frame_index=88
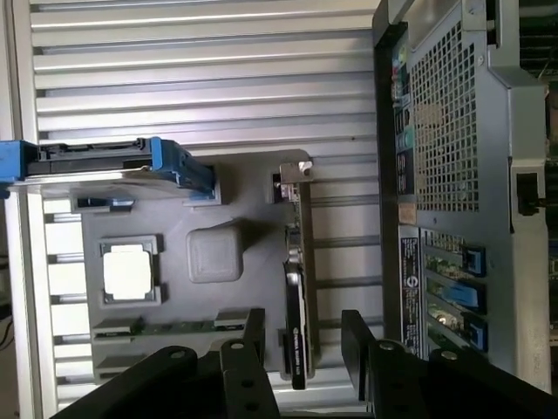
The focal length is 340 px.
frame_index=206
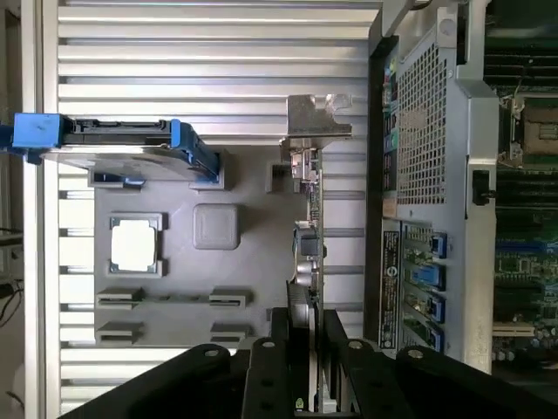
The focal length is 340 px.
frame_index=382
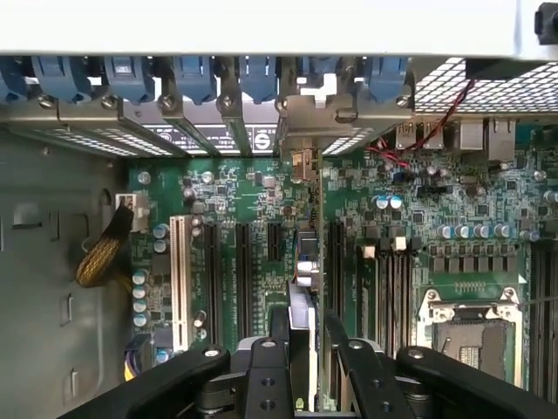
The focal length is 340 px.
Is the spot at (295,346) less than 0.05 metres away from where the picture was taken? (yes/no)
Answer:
no
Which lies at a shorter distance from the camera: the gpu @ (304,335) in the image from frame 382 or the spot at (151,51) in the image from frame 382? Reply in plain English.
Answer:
The spot at (151,51) in the image from frame 382, it seems.
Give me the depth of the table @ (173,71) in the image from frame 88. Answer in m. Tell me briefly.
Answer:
Around 0.327 metres.
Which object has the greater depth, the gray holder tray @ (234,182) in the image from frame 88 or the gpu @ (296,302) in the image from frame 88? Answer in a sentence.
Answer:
The gray holder tray is further away.
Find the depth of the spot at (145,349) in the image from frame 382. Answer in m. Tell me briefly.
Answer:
Roughly 0.218 metres.
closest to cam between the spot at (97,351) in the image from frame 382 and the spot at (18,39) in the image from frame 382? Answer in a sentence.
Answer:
I'd say the spot at (18,39) in the image from frame 382.
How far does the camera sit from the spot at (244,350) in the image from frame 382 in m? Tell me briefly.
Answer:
Maybe 0.110 metres.
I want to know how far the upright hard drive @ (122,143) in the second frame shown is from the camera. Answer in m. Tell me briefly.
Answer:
Maybe 0.203 metres.
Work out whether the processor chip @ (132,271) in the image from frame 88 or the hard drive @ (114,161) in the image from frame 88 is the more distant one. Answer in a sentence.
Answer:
The farther one is the processor chip.
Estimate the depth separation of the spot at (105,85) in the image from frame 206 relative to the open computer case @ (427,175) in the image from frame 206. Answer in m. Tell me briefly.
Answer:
Around 0.116 metres deeper.
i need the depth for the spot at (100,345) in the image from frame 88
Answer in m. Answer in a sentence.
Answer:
The spot at (100,345) in the image from frame 88 sits about 0.315 metres away.
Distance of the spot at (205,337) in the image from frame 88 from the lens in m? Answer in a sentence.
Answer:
The spot at (205,337) in the image from frame 88 sits about 0.302 metres away.
